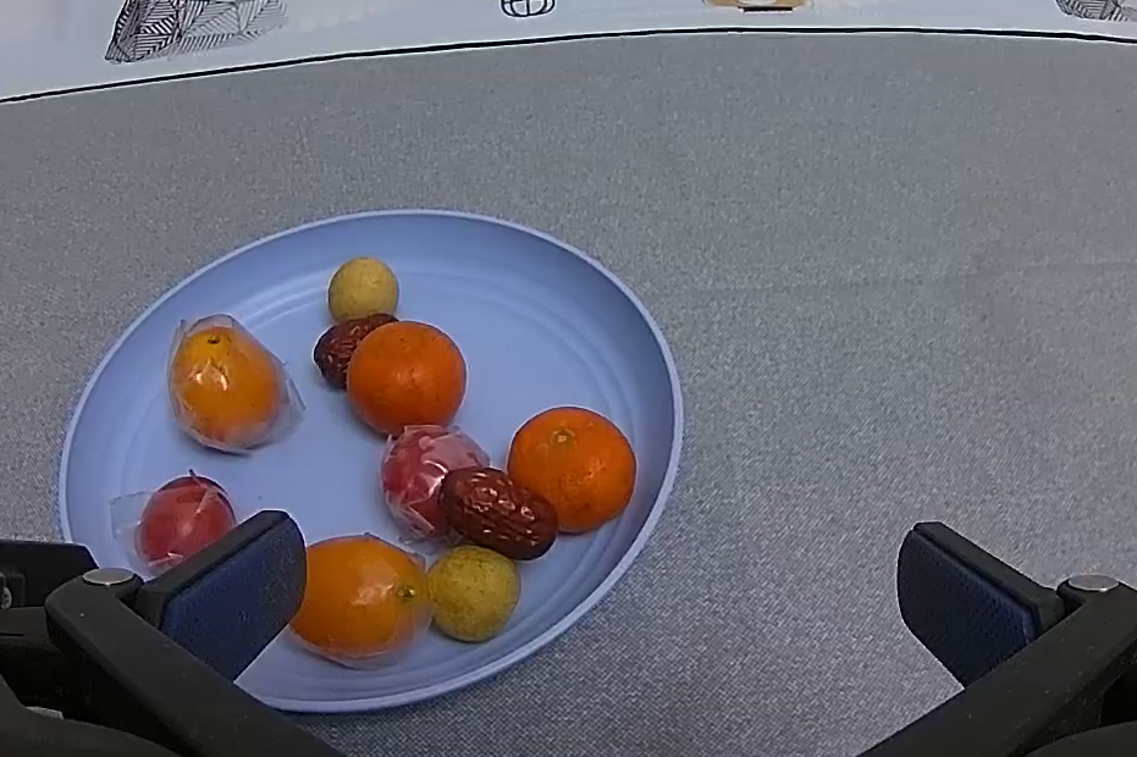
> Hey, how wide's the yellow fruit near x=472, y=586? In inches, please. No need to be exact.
1 in
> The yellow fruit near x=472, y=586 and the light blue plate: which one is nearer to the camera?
the yellow fruit
